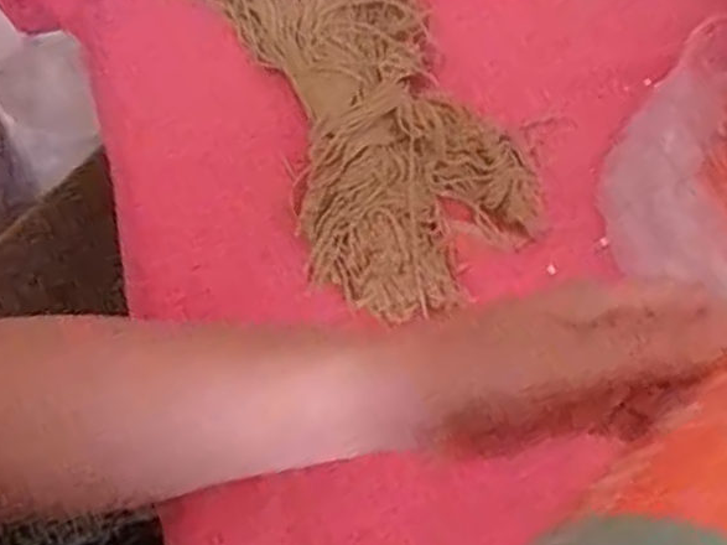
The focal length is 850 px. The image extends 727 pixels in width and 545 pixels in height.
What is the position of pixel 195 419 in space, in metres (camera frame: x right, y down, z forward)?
(-0.063, 0.054, 0.331)

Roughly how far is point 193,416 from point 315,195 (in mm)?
171

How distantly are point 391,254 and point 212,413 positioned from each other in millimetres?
155

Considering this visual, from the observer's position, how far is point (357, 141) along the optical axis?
0.481 meters

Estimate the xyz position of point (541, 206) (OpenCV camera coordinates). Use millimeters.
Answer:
(105, -40, 498)

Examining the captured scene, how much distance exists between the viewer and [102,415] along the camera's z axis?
0.340m

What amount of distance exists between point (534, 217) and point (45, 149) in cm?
59.8

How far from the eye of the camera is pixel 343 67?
516 millimetres

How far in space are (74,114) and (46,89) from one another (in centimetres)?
4.3

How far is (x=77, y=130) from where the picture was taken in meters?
0.896

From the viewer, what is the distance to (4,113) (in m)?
0.904

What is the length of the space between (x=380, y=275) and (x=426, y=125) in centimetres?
10.4

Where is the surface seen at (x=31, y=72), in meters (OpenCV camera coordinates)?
(-0.360, -0.219, 0.908)

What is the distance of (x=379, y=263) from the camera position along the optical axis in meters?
0.450

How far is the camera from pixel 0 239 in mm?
802

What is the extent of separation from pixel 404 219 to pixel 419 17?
0.595ft

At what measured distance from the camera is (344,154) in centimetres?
47.6

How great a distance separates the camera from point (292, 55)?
1.738 ft
